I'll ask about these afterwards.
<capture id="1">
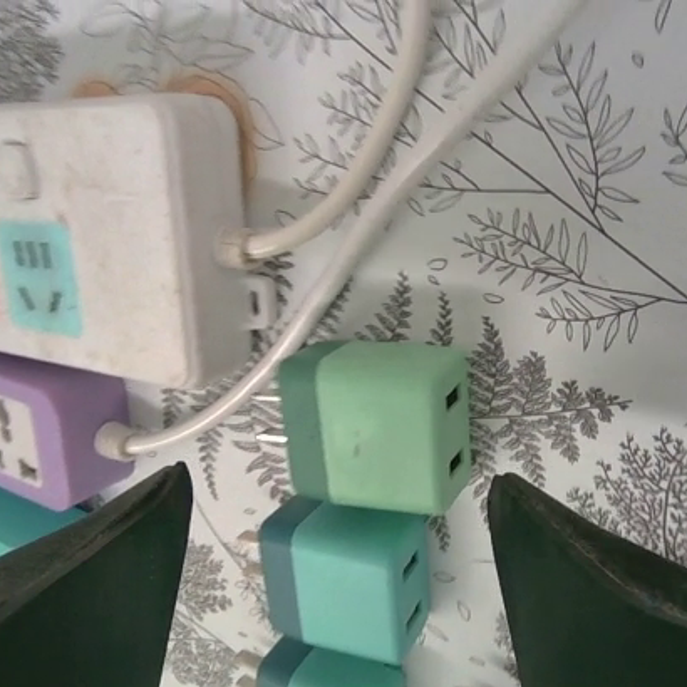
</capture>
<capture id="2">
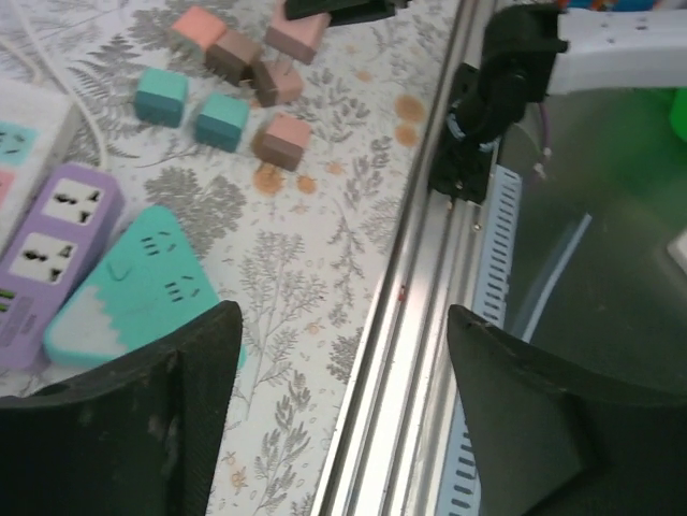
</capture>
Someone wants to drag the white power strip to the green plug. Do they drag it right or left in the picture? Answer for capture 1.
right
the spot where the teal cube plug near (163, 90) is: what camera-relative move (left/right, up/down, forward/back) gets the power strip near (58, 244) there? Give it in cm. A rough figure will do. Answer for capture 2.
right 5 cm, up 14 cm and forward 7 cm
